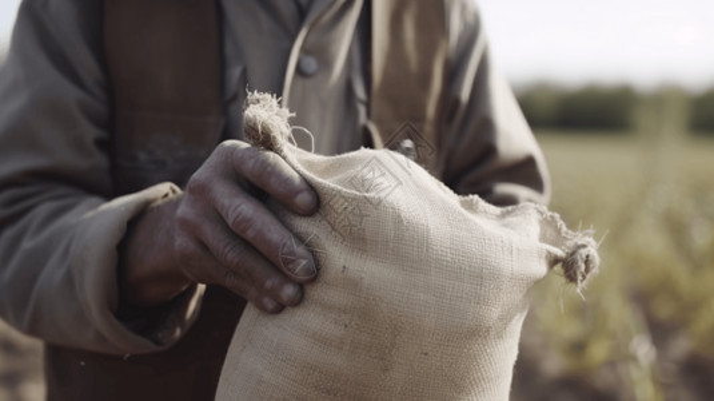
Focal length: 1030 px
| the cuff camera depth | 84.0 centimeters |
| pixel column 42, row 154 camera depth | 90.2 centimeters |
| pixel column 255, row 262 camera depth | 75.6 centimeters |
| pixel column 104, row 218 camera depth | 84.5 centimeters |
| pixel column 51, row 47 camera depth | 91.3 centimeters |
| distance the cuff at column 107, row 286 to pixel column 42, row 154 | 14.5 centimeters |
